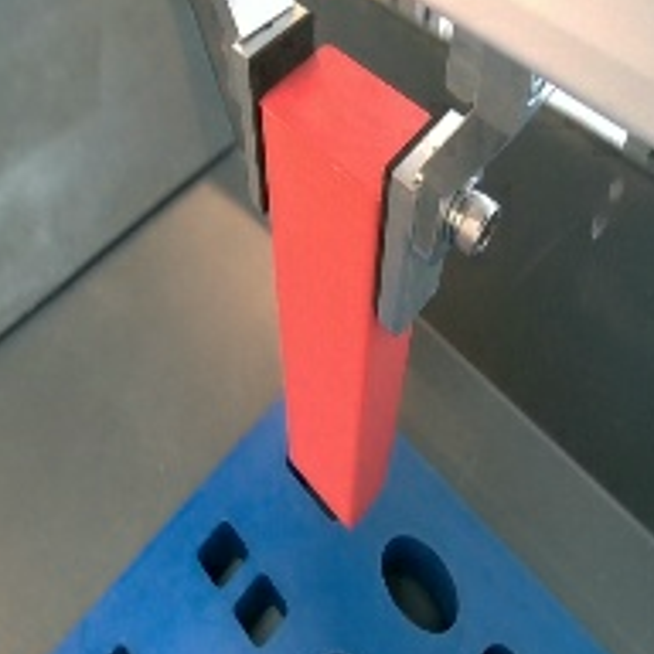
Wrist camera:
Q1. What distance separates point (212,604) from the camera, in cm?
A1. 28.1 centimeters

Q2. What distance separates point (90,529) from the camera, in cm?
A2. 35.2 centimeters

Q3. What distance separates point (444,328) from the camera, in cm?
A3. 41.7 centimeters

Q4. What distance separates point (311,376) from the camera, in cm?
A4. 18.1 centimeters

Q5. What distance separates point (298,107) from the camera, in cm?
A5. 12.8 centimeters

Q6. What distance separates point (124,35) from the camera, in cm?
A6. 48.2 centimeters

